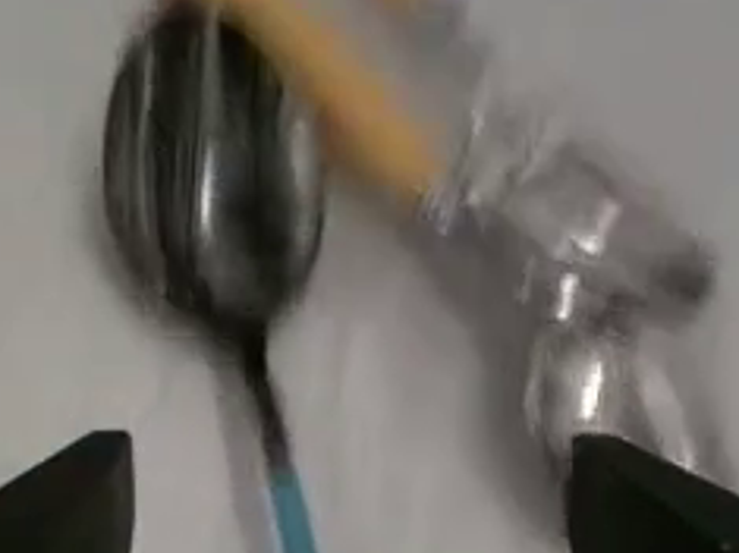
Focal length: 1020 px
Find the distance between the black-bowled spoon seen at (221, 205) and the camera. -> 6.9 inches
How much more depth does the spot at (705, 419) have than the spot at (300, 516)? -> 2.0 inches
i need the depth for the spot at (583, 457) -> 4.1 inches
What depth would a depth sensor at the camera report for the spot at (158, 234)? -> 6.9 inches
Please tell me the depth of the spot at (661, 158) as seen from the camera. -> 10.1 inches
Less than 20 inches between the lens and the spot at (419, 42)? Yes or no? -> yes
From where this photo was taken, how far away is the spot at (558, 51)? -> 10.3 inches
